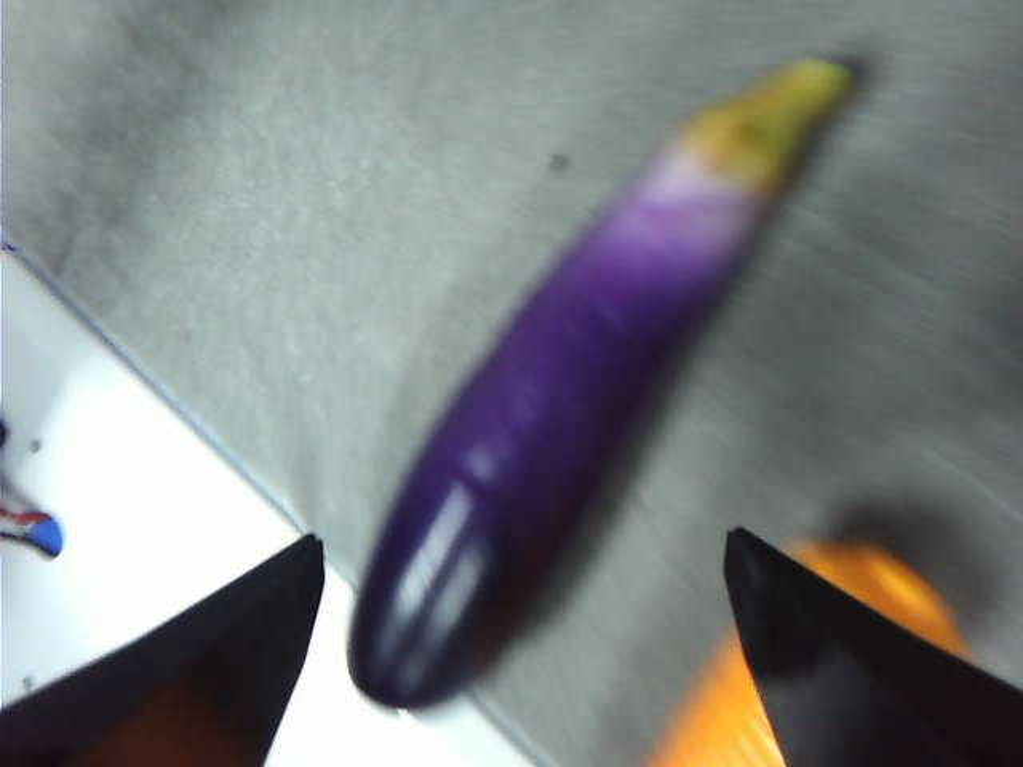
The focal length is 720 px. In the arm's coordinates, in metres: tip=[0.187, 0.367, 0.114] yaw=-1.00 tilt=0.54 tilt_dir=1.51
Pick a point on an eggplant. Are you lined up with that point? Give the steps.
Eggplant: at (561, 400)
Where the gripper would land: (654, 474)
Gap right in the picture ≈ -0.022 m
Gap up in the picture ≈ 0.021 m
Picture right, in the arm's axes = (cos(yaw), sin(yaw)) = (cos(-1.00), sin(-1.00)) = (0.540, -0.841)
Picture up, in the arm's axes = (-sin(yaw), cos(yaw)) = (0.841, 0.540)
Move = gap right × picture right + gap up × picture up = -0.022 × (0.540, -0.841) + 0.021 × (0.841, 0.540) = (0.006, 0.030) m
New position = tip + move = (0.187, 0.367) + (0.006, 0.030) = (0.193, 0.397) m
Length of the move = √(0.006² + 0.030²) = 0.031 m
Lined up (within 0.02 m)? 0.031 ≥ 0.02, so no
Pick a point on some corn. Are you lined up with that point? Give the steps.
Corn: at (723, 713)
Where the gripper would land: (654, 474)
Gap right in the picture ≈ 0.025 m
Gap up in the picture ≈ -0.047 m
Picture right, in the arm's axes = (cos(yaw), sin(yaw)) = (cos(-1.00), sin(-1.00)) = (0.540, -0.841)
Picture up, in the arm's axes = (-sin(yaw), cos(yaw)) = (0.841, 0.540)
Move = gap right × picture right + gap up × picture up = 0.025 × (0.540, -0.841) + (-0.047) × (0.841, 0.540) = (-0.026, -0.046) m
New position = tip + move = (0.187, 0.367) + (-0.026, -0.046) = (0.161, 0.321) m
Length of the move = √((-0.026)² + (-0.046)²) = 0.053 m
Lined up (within 0.02 m)? 0.053 ≥ 0.02, so no
